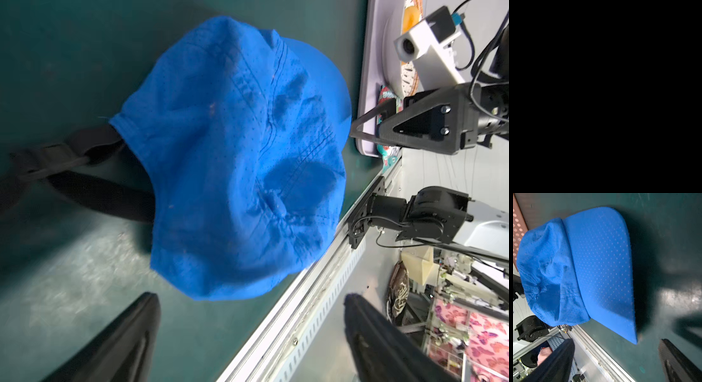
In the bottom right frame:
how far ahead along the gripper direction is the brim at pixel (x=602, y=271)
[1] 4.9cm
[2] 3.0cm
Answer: 1
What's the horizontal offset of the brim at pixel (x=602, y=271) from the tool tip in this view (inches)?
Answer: left 0.6in
